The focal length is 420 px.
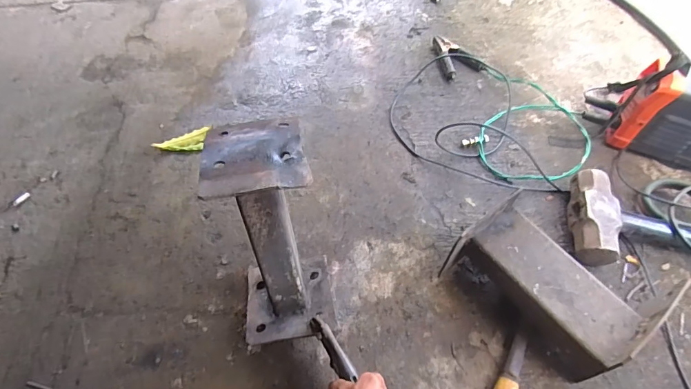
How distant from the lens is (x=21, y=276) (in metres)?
0.660

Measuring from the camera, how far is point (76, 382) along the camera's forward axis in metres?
0.576

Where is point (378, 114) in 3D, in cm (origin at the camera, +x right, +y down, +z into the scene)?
(6.8, -16.5, 86.5)

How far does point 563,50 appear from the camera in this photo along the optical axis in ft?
3.191

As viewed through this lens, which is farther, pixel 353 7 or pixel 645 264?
pixel 353 7

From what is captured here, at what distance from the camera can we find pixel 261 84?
2.986 feet

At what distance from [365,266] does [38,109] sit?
2.428 feet

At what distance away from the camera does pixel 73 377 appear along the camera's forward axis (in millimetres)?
579

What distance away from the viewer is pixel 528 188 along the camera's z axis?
75.9 cm

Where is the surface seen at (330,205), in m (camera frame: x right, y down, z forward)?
(-0.026, 0.020, 0.745)

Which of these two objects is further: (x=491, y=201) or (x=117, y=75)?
(x=117, y=75)

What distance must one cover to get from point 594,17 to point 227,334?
1.102 m

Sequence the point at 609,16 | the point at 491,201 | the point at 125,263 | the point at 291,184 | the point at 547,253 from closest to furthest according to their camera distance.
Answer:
the point at 291,184 < the point at 547,253 < the point at 125,263 < the point at 491,201 < the point at 609,16

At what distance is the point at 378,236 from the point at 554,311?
283 mm

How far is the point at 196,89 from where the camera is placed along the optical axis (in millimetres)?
894

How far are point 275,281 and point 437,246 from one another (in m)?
0.287

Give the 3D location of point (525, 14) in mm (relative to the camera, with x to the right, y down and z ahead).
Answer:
(447, -447, 1041)

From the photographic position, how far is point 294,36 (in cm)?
99.9

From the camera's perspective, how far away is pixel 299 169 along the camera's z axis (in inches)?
19.22

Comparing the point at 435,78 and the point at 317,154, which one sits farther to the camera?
the point at 435,78

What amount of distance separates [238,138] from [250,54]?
0.496 m

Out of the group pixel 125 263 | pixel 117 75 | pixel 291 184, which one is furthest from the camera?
pixel 117 75

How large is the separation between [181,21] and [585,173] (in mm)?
945
